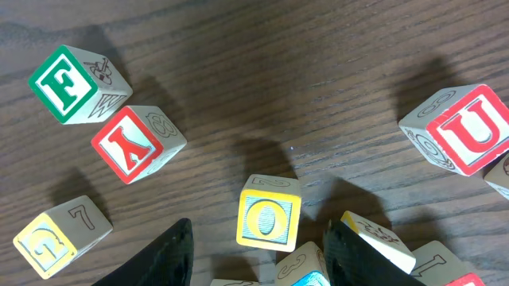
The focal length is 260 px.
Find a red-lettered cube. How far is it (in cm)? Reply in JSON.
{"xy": [140, 140], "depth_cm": 12.7}
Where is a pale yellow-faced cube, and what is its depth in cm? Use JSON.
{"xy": [378, 237], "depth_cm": 12.5}
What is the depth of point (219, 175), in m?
0.157
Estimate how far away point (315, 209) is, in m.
0.152
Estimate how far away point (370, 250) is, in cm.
6.9
